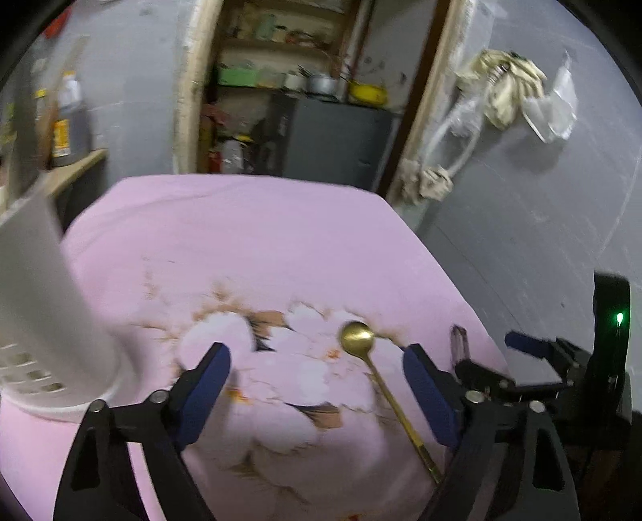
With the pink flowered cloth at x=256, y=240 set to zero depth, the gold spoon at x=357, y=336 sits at -6.2 centimeters.
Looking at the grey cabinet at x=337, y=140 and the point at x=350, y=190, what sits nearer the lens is the point at x=350, y=190.
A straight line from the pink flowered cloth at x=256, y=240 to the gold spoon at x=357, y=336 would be 13.4 centimeters long.
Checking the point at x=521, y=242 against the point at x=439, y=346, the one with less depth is the point at x=439, y=346.
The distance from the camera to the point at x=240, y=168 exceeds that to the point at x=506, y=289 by 83.4 centimeters.
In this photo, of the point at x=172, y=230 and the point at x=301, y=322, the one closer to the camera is the point at x=301, y=322.
